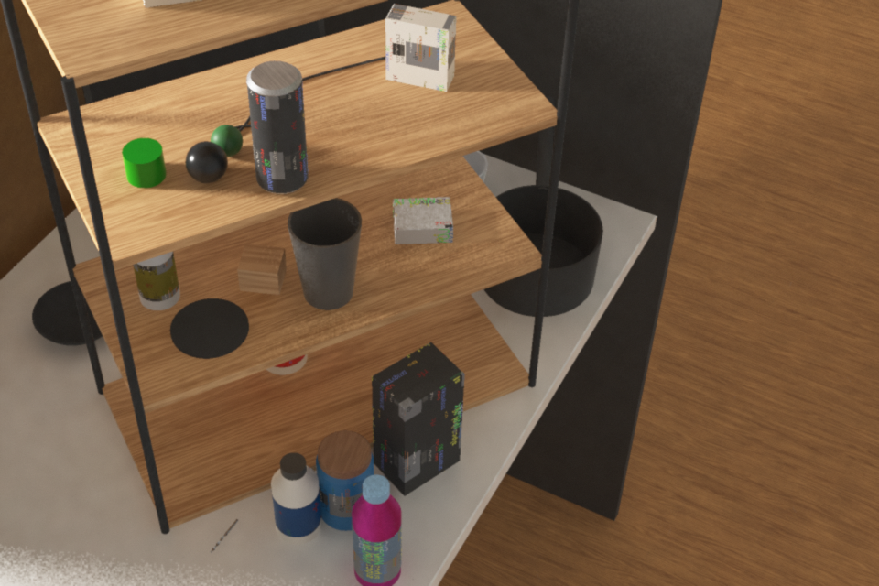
From this vantage point, how far off is the ball @ (206, 162), in feet?
Approximately 4.5 ft
Please report the distance between the lens and the box @ (420, 47). [feet]
Approximately 4.9 ft
Let me know the depth of the can @ (277, 126). [feet]
Approximately 4.4 ft
Would you say pixel (563, 68) is behind pixel (622, 267), depth-wise, from the camera's view? Answer yes or no.
No
